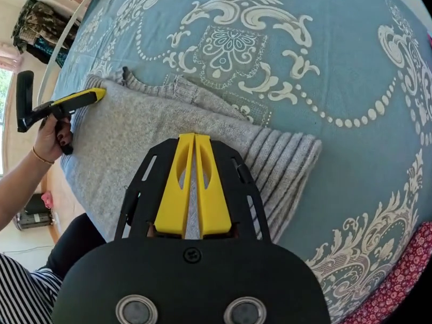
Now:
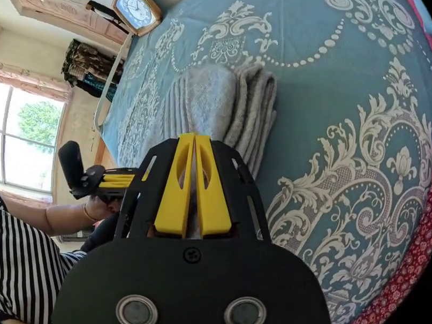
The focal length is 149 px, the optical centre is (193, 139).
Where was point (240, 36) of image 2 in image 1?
[258, 34]
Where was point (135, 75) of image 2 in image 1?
[86, 47]
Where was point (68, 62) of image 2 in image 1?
[20, 25]
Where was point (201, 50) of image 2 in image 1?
[186, 34]
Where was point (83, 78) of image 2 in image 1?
[33, 43]
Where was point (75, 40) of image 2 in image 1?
out of view
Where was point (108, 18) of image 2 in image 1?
out of view
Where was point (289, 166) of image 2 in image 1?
[293, 252]
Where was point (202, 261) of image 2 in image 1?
on the gripper
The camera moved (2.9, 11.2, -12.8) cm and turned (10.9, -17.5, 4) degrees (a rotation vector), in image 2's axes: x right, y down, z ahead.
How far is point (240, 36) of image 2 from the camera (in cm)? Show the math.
Match in image 1: (258, 34)
Lens distortion: too large to triangulate
Depth by eye ≈ 29.7 cm
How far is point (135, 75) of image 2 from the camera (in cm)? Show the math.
Match in image 1: (86, 47)
Lens distortion: too large to triangulate
Depth by eye ≈ 76.7 cm
